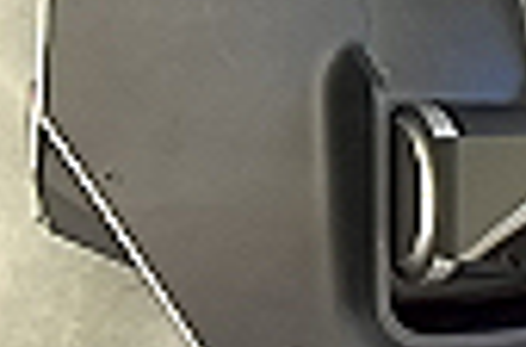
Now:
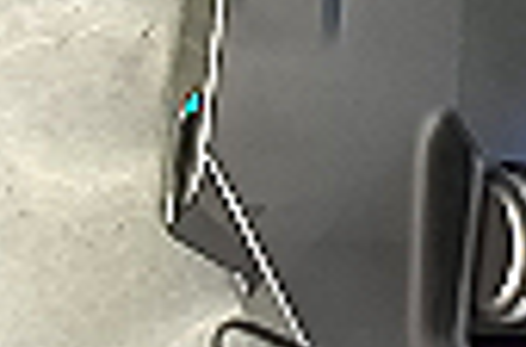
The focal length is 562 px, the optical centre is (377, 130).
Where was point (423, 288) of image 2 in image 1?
[335, 252]
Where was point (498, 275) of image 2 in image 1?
[411, 226]
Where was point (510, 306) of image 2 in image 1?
[429, 259]
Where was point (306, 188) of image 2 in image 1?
[174, 149]
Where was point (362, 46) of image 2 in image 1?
out of view
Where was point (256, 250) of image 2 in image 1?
[117, 228]
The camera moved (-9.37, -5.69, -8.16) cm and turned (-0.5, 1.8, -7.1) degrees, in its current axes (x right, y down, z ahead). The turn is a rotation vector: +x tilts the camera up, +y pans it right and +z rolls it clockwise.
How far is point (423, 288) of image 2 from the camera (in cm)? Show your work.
Same point in image 1: (335, 252)
Lens distortion: small
Corrected for the turn = (335, 252) rotated by (0.5, -1.8, 7.1) degrees = (303, 240)
Parallax in x = 303 - 423 = -120 px
Pixels from centre = 303 - 377 = -74 px
Depth = (focal length * move right - pixels from centre * move ahead) / parallax = (562 * (-9.37) - (-74) * (-8.16)) / (-120) = (-5265.94 - 603.84) / (-120) = -5869.78 / (-120) = 48.9 cm
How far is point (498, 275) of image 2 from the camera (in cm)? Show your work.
Same point in image 1: (411, 226)
Lens distortion: small
Corrected for the turn = (411, 226) rotated by (0.5, -1.8, 7.1) degrees = (382, 223)
Parallax in x = 382 - 498 = -116 px
Pixels from centre = 382 - 377 = 5 px
Depth = (focal length * move right - pixels from centre * move ahead) / parallax = (562 * (-9.37) - 5 * (-8.16)) / (-116) = (-5265.94 - (-40.8)) / (-116) = -5225.14 / (-116) = 45.0 cm
